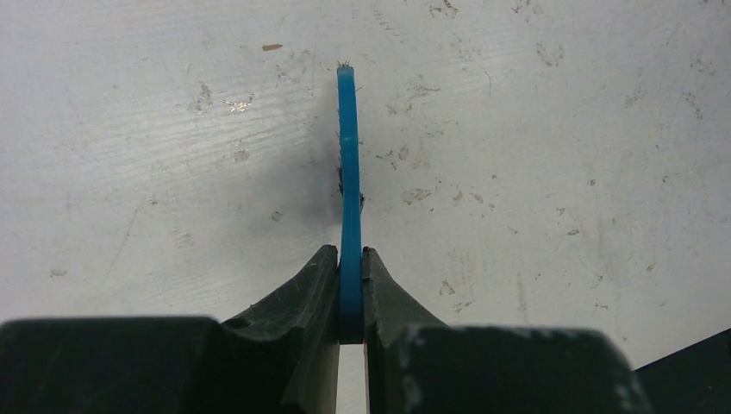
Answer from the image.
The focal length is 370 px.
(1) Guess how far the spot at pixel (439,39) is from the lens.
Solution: Somewhere near 264 millimeters.
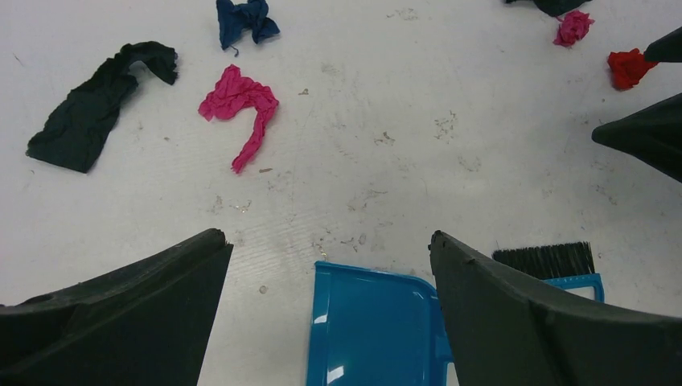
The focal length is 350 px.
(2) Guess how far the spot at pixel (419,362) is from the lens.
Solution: Somewhere near 303 millimeters.
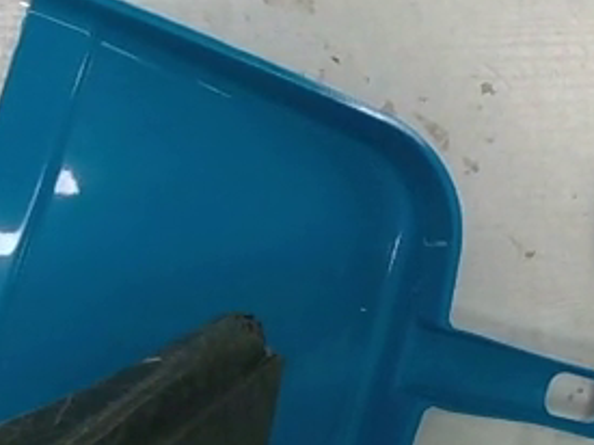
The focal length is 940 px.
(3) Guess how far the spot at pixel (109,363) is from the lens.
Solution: Somewhere near 241 millimeters.
